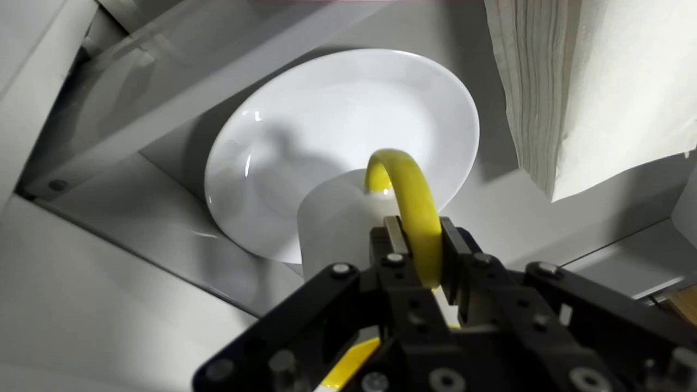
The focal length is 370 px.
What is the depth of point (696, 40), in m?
0.197
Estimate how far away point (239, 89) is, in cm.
13.4
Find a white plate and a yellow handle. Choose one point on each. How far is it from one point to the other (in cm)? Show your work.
White plate: pixel (361, 101), depth ≈ 22.9 cm
Yellow handle: pixel (393, 172), depth ≈ 16.5 cm
Difference in the image plane ≈ 4.9 cm
Depth difference = 22.9 − 16.5 = 6.4 cm
Total distance = √(difference in the image plane² + depth difference²) = √(4.9² + 6.4²) = 8.1 cm
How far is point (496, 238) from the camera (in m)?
0.414
